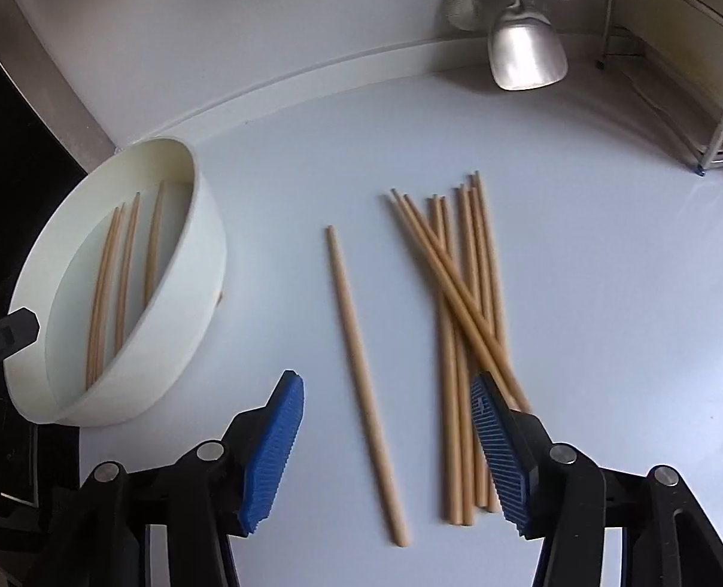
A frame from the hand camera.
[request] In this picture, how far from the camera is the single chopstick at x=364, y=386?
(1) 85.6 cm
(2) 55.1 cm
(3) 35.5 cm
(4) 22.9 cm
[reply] (4) 22.9 cm
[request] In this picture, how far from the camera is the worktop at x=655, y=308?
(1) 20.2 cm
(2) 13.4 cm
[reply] (1) 20.2 cm
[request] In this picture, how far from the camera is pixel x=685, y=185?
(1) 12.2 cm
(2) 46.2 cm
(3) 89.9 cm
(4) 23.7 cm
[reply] (4) 23.7 cm
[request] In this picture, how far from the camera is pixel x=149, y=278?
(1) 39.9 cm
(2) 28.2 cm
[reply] (2) 28.2 cm
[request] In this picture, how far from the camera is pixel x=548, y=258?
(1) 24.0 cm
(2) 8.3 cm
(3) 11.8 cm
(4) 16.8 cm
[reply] (1) 24.0 cm
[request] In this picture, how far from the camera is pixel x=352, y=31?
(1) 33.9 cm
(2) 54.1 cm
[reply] (1) 33.9 cm
